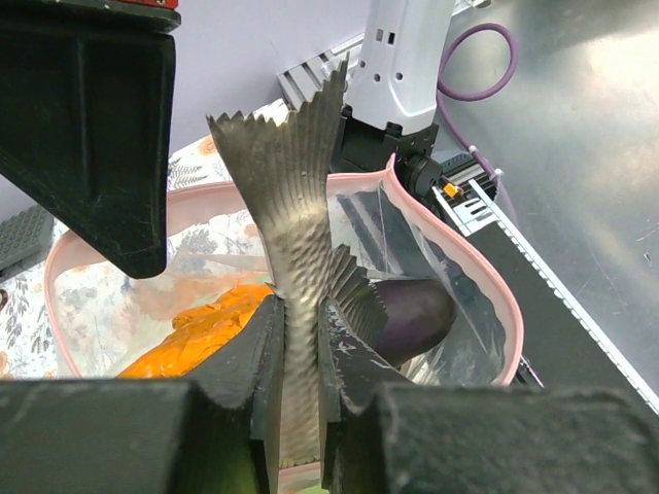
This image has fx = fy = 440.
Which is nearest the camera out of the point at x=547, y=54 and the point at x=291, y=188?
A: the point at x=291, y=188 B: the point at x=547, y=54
A: the point at x=291, y=188
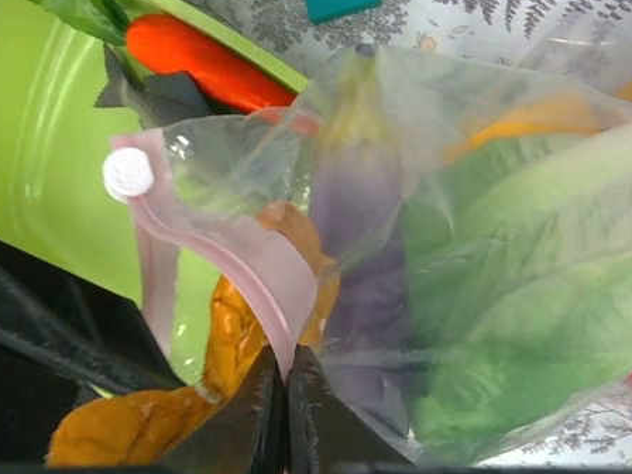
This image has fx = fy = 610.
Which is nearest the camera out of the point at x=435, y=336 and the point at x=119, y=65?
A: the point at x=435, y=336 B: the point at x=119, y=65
A: the point at x=435, y=336
